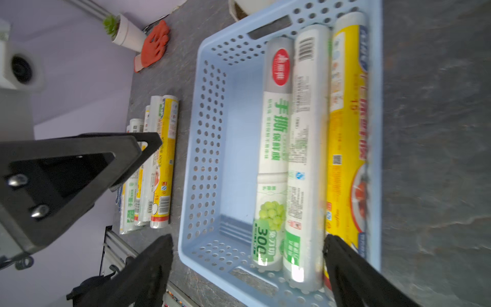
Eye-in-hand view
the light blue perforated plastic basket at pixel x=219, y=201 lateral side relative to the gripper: Left.
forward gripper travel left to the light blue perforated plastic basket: 19.3 centimeters.
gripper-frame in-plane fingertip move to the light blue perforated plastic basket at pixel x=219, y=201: 5.5 centimeters to the left / 14.5 centimeters down.
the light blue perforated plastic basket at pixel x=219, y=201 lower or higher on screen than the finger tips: Higher.
